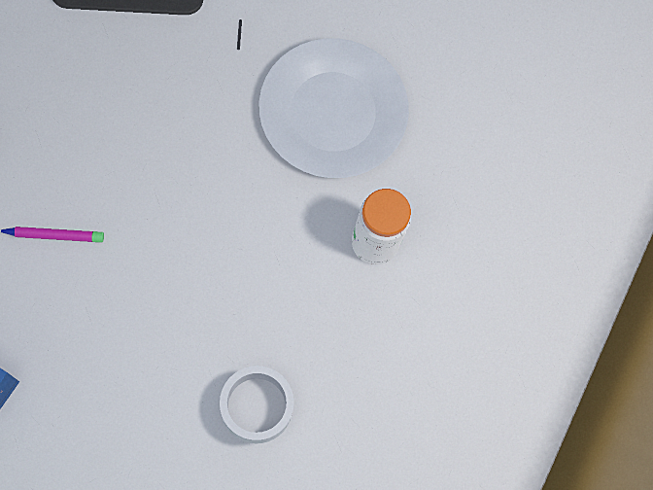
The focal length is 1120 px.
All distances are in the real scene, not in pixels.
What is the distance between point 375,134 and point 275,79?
0.16 metres

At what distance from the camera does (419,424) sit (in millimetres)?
1492

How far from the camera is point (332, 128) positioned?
62.67 inches

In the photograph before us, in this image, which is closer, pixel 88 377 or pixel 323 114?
pixel 88 377

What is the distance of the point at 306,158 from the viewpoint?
1567 mm

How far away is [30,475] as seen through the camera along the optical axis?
1.44 m

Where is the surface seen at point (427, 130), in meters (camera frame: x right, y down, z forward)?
(0.144, -0.163, 1.604)

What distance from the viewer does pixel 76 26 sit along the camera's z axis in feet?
5.29

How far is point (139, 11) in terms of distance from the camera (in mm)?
1619

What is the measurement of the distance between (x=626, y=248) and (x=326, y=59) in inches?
19.83

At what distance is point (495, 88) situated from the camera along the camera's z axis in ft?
5.34

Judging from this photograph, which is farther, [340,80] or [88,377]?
[340,80]

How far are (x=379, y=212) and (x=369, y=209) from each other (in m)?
0.01

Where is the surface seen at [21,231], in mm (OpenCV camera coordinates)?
(-410, -18, 1513)

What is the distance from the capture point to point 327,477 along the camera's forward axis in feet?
4.81

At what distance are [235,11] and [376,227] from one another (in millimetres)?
438
